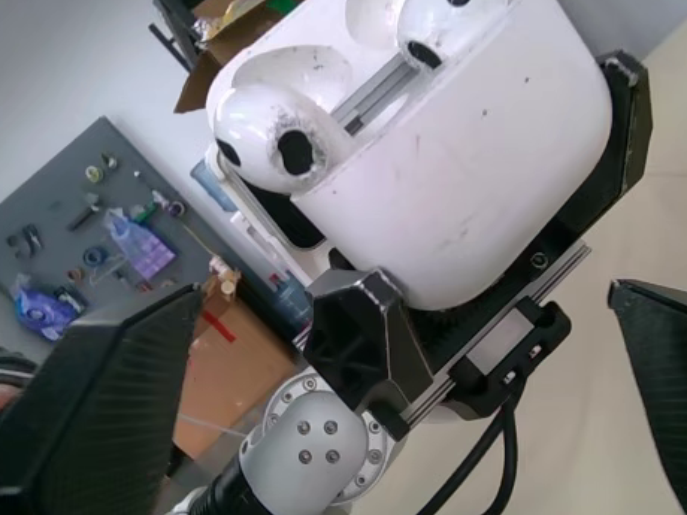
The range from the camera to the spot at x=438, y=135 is nine centimetres.
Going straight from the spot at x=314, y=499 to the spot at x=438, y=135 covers twenty centimetres.
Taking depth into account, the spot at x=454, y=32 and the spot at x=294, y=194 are four centimetres apart.
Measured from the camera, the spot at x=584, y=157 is nine centimetres away.
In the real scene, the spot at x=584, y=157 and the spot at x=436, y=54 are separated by three centimetres, point to point.
